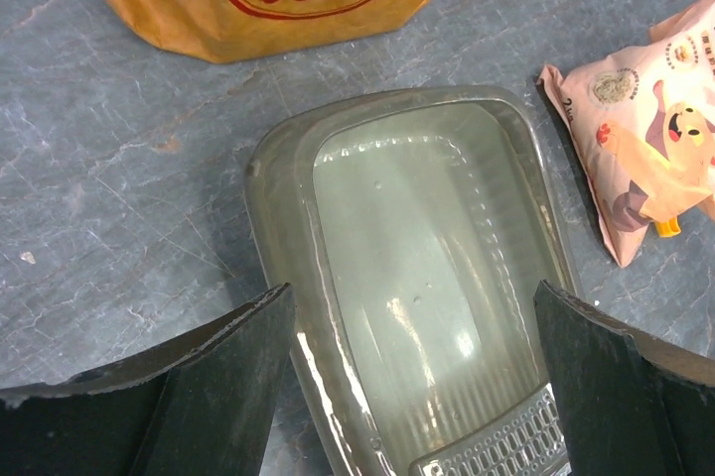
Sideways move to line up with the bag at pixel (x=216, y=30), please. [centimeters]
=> 15.7 centimetres to the left
